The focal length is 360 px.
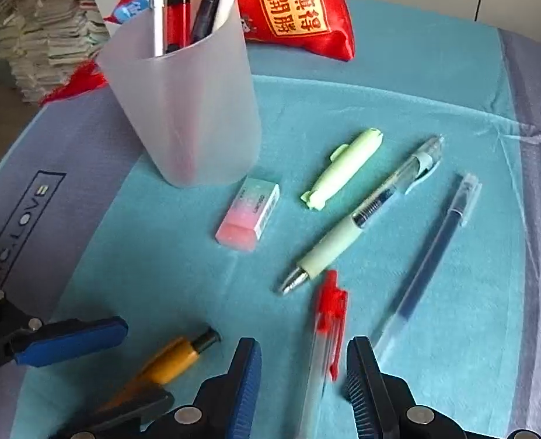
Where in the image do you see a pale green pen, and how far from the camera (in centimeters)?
(362, 218), 17.7 centimeters

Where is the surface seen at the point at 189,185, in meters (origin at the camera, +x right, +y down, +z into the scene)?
(-0.049, -0.021, 0.214)

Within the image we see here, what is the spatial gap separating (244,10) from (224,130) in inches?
5.21

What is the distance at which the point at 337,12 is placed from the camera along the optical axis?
24.4cm

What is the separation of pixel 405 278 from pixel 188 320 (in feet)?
0.358

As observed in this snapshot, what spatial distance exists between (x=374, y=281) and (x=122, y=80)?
152 millimetres

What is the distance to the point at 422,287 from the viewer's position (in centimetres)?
15.6

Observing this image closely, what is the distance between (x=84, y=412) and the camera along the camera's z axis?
14.9cm

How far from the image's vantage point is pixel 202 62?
14.3 centimetres

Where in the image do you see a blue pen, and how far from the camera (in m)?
(432,253), 0.165 m

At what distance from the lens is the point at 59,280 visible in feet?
0.645

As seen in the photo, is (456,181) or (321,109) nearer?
(456,181)

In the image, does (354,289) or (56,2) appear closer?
(354,289)

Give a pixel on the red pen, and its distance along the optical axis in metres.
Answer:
(309, 416), 0.137 metres

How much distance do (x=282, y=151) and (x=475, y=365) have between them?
0.163 meters

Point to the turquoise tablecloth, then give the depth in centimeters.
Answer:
[426,101], 22.7 centimeters

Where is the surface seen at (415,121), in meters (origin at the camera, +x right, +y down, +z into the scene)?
(0.094, -0.067, 0.218)

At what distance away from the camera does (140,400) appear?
0.428 ft

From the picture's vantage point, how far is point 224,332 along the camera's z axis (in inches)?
6.48

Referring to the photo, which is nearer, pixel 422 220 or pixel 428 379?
pixel 428 379

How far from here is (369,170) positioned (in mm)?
203

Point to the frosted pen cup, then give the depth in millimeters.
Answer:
(187, 113), 164 millimeters

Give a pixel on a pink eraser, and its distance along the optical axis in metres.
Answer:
[249,218], 0.185 metres
